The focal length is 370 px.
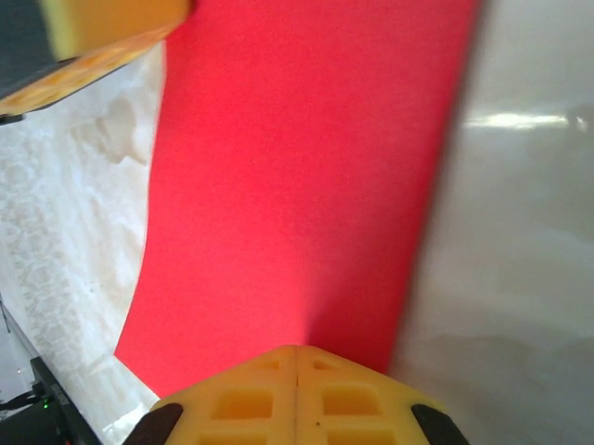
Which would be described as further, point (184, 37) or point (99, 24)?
point (184, 37)

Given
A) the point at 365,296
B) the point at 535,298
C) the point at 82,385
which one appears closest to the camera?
the point at 535,298

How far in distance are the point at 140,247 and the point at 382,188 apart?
0.125 metres

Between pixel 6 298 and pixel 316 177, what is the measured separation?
60.1 centimetres

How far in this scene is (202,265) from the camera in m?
0.121

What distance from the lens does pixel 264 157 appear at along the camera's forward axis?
9.1 cm

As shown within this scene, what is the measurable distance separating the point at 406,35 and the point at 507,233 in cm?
3.8

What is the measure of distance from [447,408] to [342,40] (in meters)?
0.079

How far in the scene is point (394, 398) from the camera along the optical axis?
6.5 cm

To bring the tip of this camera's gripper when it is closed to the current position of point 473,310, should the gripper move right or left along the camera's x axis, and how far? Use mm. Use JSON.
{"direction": "right", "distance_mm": 32}

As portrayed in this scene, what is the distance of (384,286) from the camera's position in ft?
0.254

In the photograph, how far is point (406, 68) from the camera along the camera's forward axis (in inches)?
2.52

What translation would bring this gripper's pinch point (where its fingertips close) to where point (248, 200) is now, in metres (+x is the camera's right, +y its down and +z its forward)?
(-0.014, -0.042, 0.005)

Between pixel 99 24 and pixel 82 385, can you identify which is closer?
pixel 99 24

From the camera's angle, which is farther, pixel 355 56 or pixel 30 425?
pixel 30 425

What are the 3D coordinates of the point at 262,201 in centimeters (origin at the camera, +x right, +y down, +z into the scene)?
(-0.9, -0.6, 9.5)

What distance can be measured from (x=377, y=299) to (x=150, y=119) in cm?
10.1

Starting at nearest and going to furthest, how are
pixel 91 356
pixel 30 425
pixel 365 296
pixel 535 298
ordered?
pixel 535 298, pixel 365 296, pixel 91 356, pixel 30 425

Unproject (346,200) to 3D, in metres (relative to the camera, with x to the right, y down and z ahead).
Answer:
(0.011, -0.006, 0.078)

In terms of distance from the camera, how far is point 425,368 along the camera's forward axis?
78 millimetres

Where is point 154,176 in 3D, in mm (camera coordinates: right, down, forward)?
(-52, -18, 131)

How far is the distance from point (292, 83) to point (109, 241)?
147 mm

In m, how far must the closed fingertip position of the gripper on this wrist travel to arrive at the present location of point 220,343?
0.040

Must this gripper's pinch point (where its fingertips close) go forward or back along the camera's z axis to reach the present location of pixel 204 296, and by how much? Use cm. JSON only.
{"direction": "forward", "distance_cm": 3.1}

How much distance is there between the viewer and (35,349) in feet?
1.439

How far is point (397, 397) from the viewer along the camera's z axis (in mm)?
65

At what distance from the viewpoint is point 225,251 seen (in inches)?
4.34
